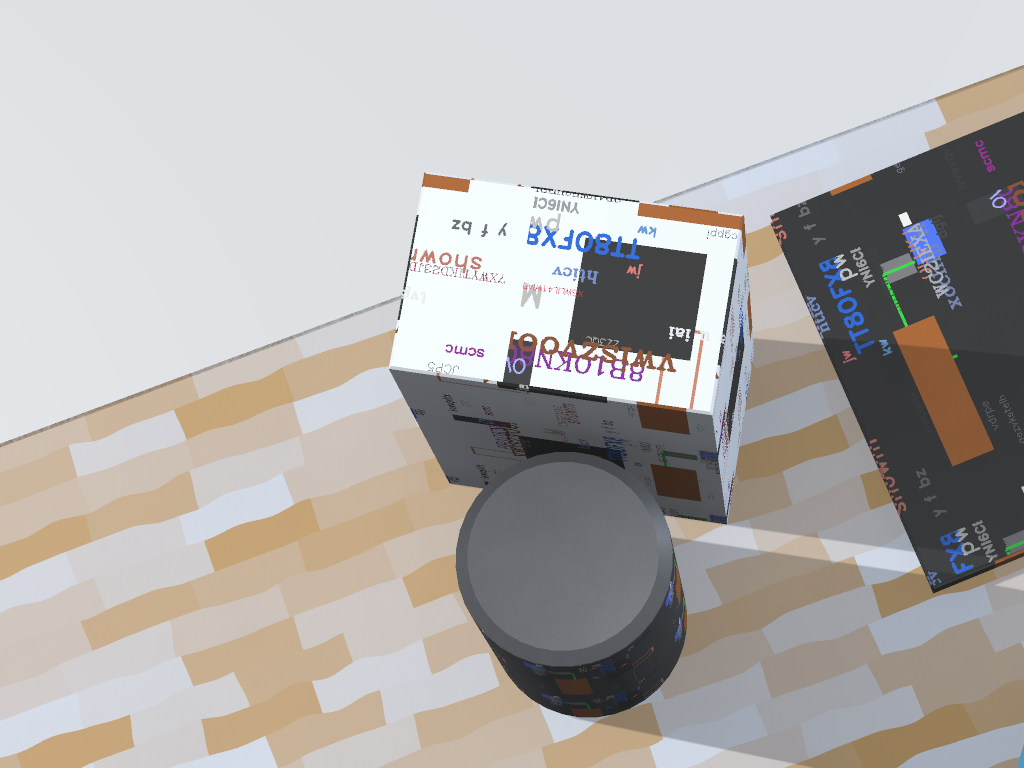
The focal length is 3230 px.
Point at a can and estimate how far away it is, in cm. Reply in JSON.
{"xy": [574, 583], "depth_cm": 97.1}
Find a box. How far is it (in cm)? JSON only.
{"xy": [577, 336], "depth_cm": 94.5}
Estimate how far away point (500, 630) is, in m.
0.971
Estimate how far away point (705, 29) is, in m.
1.802
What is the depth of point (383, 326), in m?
1.123
